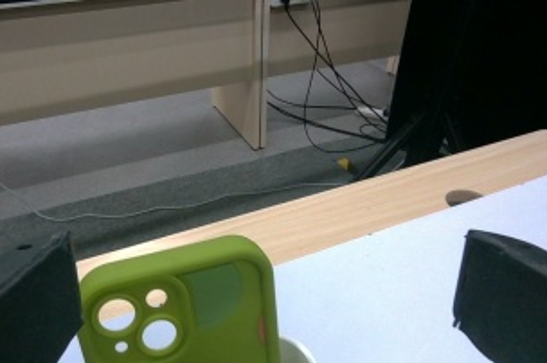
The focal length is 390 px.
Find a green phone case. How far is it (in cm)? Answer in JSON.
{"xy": [182, 345], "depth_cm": 15.0}
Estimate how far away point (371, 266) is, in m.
0.339
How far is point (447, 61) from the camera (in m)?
1.241
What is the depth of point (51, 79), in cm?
134.6
